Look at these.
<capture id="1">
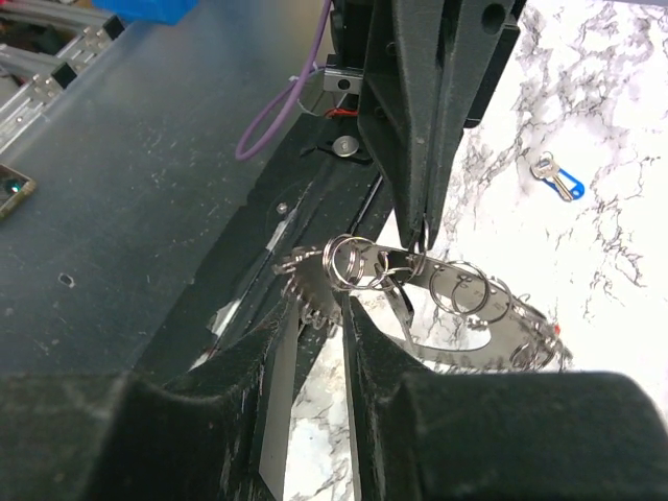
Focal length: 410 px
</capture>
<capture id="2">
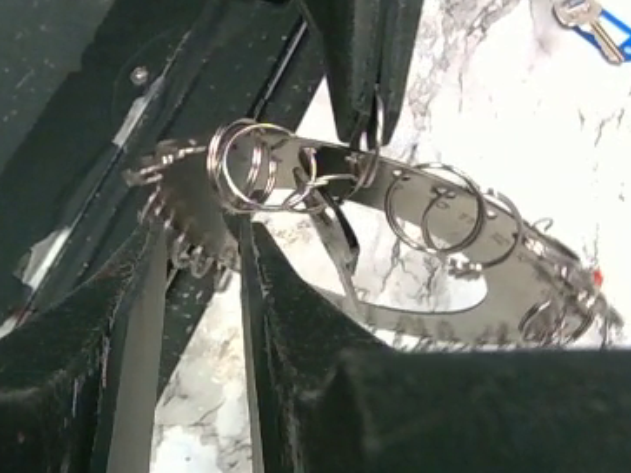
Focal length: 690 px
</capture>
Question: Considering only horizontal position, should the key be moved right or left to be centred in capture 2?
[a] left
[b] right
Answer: [a]

